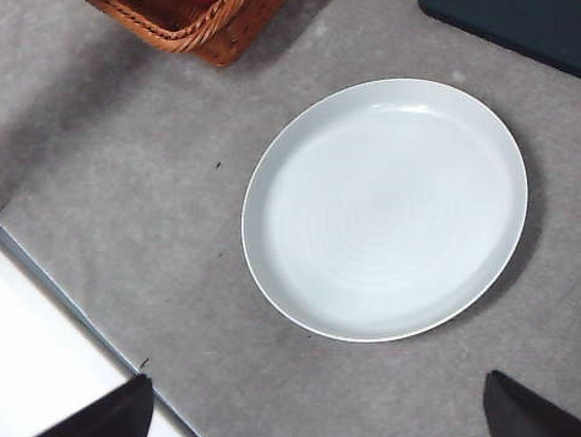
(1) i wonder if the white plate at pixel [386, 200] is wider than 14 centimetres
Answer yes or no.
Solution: Yes.
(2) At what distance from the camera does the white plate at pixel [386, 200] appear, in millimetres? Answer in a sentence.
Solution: The distance from the camera to the white plate at pixel [386, 200] is 367 millimetres.
